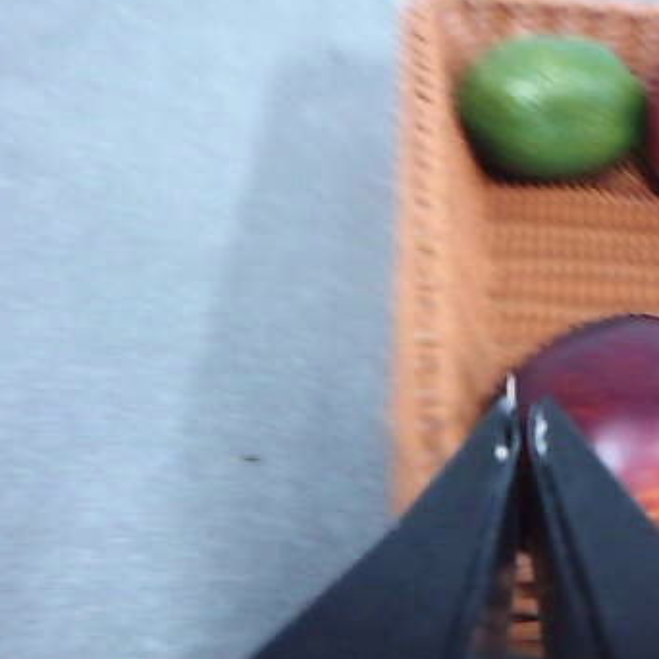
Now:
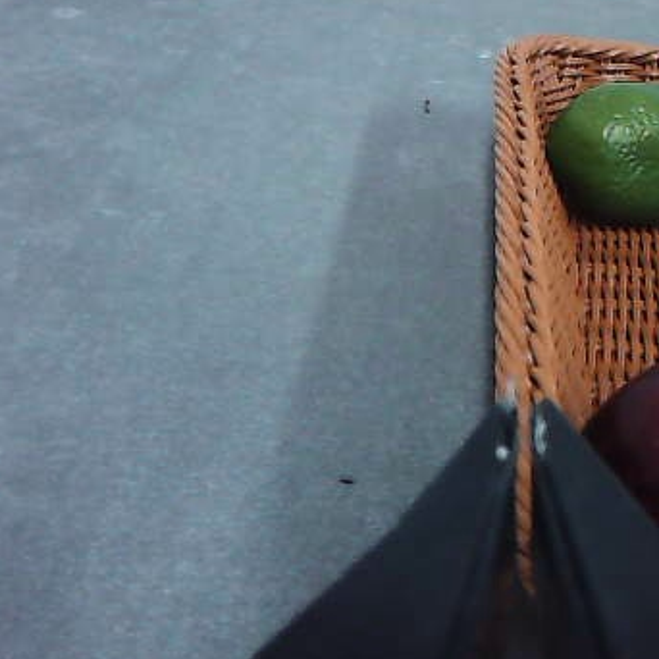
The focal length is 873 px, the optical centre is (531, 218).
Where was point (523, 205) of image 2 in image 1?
[424, 174]
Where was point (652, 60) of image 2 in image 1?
[562, 9]
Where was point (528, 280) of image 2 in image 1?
[427, 253]
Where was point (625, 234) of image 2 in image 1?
[535, 190]
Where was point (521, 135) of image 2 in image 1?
[425, 98]
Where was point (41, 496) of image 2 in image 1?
out of view
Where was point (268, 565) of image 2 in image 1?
[171, 550]
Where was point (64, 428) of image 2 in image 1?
out of view
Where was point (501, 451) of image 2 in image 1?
on the gripper
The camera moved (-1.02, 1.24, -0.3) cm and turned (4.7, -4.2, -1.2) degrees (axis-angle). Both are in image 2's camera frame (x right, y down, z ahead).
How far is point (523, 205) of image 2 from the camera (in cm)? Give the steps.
In image 1: (424, 174)
Lens distortion: small
With the camera's turn undone = (424, 174) rotated by (-4.7, 4.2, 1.2) degrees = (489, 244)
Disparity in y = 244 - 205 = 39 px
Pixels from centre = 244 - 218 = 26 px
Depth = (focal length * move down - pixels from centre * move ahead) / disparity = (873 * 1.24 - 26 * (-0.3)) / 39 = (1082.52 - (-7.8)) / 39 = 1090.32 / 39 = 28.0 cm
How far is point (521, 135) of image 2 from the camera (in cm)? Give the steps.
In image 1: (425, 98)
Lens distortion: small
With the camera's turn undone = (425, 98) rotated by (-4.7, 4.2, 1.2) degrees = (492, 169)
Disparity in y = 169 - 135 = 34 px
Pixels from centre = 169 - 218 = -49 px
Depth = (focal length * move down - pixels from centre * move ahead) / disparity = (873 * 1.24 - (-49) * (-0.3)) / 34 = (1082.52 - 14.7) / 34 = 1067.82 / 34 = 31.4 cm
